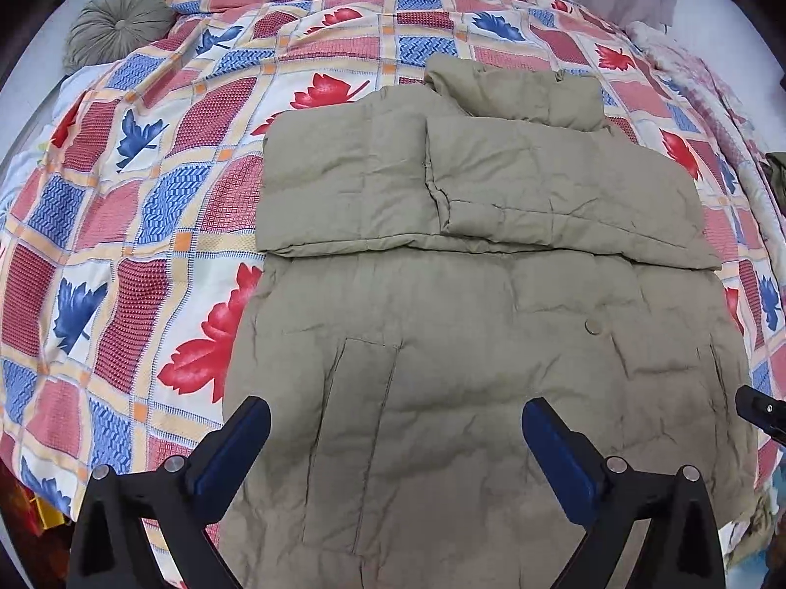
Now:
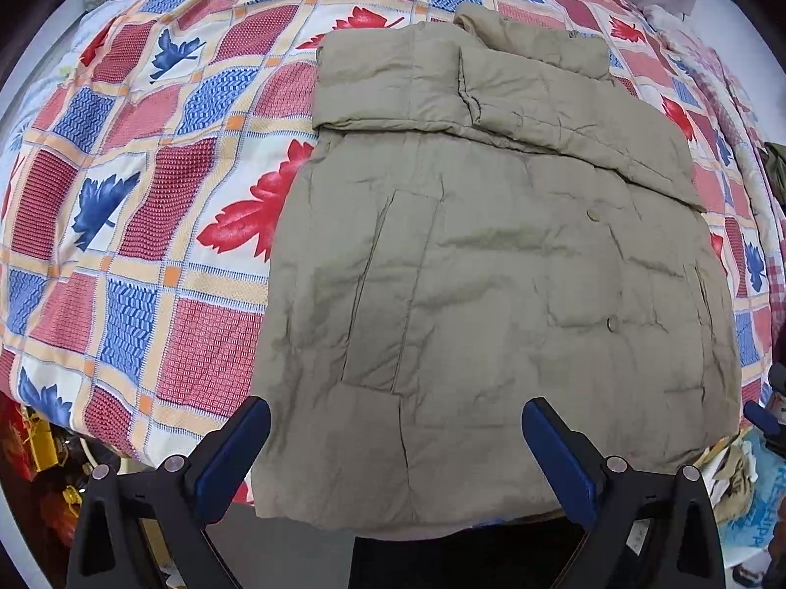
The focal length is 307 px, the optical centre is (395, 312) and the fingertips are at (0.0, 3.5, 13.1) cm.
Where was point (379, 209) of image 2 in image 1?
[327, 367]
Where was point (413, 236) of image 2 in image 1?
[366, 401]
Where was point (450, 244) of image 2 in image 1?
[410, 408]
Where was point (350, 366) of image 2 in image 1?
[309, 531]
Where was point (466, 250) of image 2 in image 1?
[430, 412]
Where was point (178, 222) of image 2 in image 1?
[140, 353]
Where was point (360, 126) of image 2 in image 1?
[304, 253]
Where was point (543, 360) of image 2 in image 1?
[520, 520]
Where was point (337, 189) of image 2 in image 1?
[282, 339]
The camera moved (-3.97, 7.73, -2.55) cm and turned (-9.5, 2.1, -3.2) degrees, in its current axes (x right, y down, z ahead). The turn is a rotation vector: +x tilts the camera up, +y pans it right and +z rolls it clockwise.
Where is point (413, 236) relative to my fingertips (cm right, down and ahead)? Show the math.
In image 1: (366, 401)
Lens distortion: small
Without the rotation = (366, 401) rotated by (9.5, -2.1, 3.2) degrees = (352, 346)
Shift in y = 346 - 236 = 110 px
Pixels from centre = 346 - 312 = 34 px
Depth = (focal length · move down - pixels from centre · move ahead) / shift = (307 · 7.73 - 34 · (-2.55)) / 110 = (2373.11 - (-86.7)) / 110 = 2459.81 / 110 = 22.4 cm
Right of the camera ≈ 1.3 cm
Down from the camera ≈ -5.7 cm
Offset = (right, down, depth) - fingertips = (1.3, -5.7, 22.4) - (0.0, 3.5, 13.1) = (1.3, -9.2, 9.3) cm
Between the fingers? no
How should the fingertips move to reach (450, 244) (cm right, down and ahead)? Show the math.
In image 1: (410, 408)
Lens distortion: small
Without the rotation = (410, 408) rotated by (9.5, -2.1, 3.2) degrees = (395, 355)
Shift in y = 355 - 244 = 111 px
Pixels from centre = 355 - 312 = 43 px
Depth = (focal length · move down - pixels from centre · move ahead) / shift = (307 · 7.73 - 43 · (-2.55)) / 111 = (2373.11 - (-109.65)) / 111 = 2482.76 / 111 = 22.4 cm
Right of the camera ≈ 4.1 cm
Down from the camera ≈ -5.1 cm
Offset = (right, down, depth) - fingertips = (4.1, -5.1, 22.4) - (0.0, 3.5, 13.1) = (4.1, -8.6, 9.3) cm
Between the fingers? no
